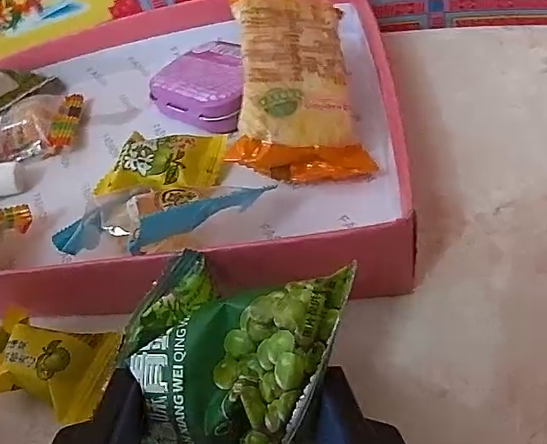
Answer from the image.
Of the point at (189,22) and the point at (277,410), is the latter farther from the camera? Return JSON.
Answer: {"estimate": false}
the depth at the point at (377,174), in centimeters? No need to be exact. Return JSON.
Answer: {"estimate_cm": 17}
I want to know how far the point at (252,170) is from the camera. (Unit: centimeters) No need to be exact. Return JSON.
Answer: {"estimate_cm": 19}
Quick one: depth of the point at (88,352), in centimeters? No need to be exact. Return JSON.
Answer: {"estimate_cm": 14}
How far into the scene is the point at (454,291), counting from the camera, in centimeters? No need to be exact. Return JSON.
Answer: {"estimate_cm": 14}
